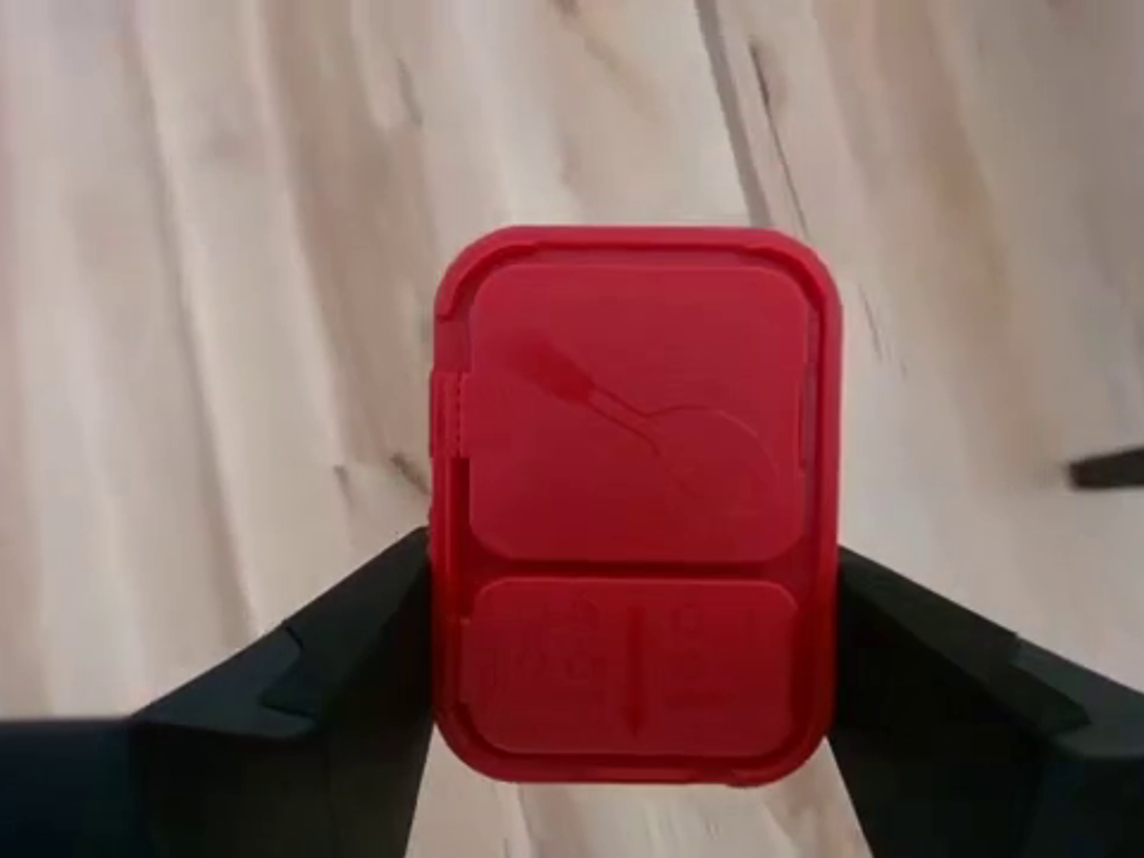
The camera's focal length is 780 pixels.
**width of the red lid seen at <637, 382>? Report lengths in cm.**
Roughly 4.5 centimeters.

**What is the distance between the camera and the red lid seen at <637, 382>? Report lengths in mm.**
Looks like 86 millimeters.

